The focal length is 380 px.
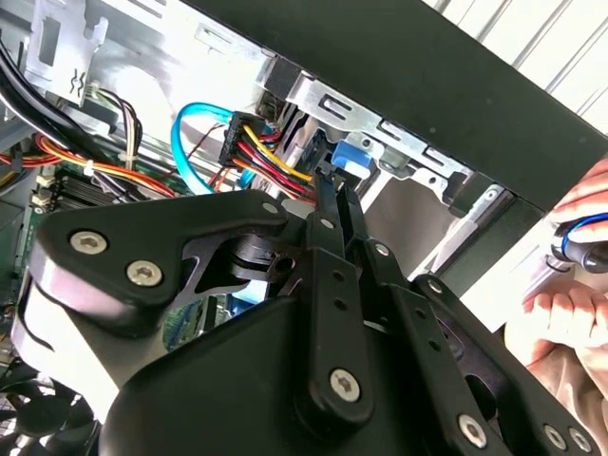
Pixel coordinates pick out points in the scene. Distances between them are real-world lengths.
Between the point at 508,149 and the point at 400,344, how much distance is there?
0.097 metres

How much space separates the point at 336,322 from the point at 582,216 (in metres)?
0.363

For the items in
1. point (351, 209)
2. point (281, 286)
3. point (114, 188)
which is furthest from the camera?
point (114, 188)

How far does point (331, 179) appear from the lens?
6.33 inches

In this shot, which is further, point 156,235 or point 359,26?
point 359,26

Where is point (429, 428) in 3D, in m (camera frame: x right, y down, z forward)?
(0.023, 0.036, 0.067)

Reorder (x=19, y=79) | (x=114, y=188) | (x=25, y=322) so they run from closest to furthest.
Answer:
(x=25, y=322)
(x=19, y=79)
(x=114, y=188)

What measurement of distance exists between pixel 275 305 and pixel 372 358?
25 mm

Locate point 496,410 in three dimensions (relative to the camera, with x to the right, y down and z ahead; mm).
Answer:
(48, 46, 92)

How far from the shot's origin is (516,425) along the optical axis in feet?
0.273

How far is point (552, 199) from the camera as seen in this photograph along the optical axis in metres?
0.155

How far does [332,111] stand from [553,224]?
1.103 feet

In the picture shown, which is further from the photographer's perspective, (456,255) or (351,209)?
(456,255)

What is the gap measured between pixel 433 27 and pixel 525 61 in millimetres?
237

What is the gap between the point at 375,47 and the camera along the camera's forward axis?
121 millimetres

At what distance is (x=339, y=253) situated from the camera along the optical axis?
0.363ft

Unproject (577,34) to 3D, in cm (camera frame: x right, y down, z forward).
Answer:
(21.3, -14.9, 28.9)

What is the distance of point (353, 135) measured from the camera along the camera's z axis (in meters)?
0.152

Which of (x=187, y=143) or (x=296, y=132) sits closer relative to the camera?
(x=296, y=132)

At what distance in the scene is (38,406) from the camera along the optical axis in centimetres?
33.4

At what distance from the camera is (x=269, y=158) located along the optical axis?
15.8 cm

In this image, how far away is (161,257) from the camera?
0.247ft

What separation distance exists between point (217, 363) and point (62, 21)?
23.5 cm
